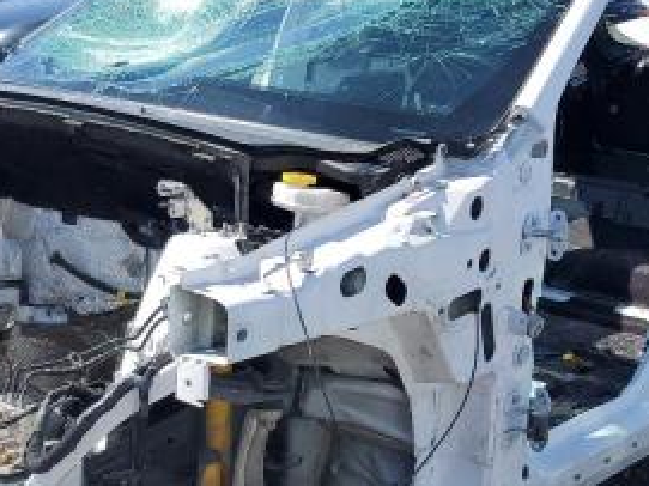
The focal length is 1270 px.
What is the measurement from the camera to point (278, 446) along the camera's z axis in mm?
3254

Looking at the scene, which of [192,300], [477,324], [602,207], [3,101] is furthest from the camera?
[602,207]

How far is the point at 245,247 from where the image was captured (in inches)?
112

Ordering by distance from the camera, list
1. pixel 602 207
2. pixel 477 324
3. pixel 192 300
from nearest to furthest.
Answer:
pixel 192 300, pixel 477 324, pixel 602 207

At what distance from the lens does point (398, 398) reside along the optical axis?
3.19 metres

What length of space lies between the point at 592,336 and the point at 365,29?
5.56 feet

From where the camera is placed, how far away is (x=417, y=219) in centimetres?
290

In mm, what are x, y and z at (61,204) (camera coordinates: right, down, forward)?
(-802, -117, 3833)

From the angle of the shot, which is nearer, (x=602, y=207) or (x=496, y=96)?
(x=496, y=96)

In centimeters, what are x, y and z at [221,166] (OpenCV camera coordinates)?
(-25, -19, 309)

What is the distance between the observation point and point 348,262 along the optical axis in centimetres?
271

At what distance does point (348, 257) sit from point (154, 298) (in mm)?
492

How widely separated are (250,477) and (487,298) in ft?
2.37

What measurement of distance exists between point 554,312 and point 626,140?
41.2 inches

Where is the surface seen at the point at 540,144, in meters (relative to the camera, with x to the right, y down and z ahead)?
(0.54, -0.25, 3.28)

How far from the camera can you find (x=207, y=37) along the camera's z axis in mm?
4032

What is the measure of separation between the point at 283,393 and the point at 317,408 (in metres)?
0.30

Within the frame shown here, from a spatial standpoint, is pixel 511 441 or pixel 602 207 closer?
pixel 511 441

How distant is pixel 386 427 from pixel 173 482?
58cm

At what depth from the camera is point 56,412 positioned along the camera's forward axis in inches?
108

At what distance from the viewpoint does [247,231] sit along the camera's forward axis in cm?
296

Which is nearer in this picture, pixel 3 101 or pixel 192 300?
pixel 192 300

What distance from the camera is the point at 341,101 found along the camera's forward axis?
3.57 meters
